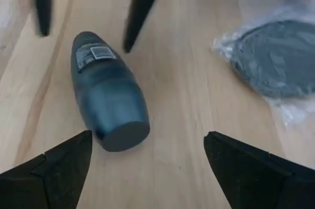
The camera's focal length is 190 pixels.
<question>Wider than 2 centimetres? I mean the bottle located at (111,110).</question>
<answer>Yes</answer>
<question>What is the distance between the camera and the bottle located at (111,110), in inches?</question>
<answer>4.2</answer>
